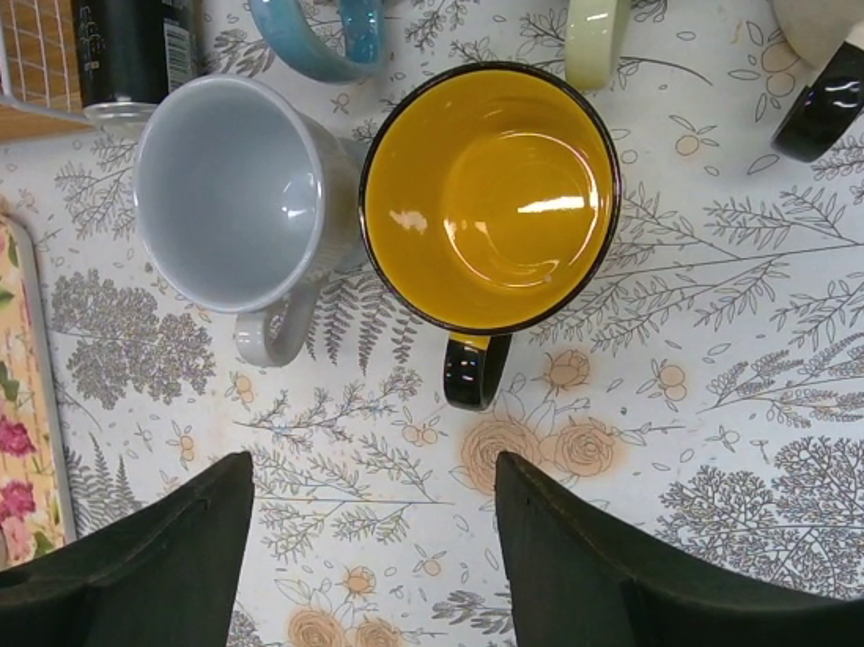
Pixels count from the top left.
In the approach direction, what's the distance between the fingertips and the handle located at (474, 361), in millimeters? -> 72mm
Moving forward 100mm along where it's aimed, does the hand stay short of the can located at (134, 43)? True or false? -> true
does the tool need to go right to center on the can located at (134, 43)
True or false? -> false
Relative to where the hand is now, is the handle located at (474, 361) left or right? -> right
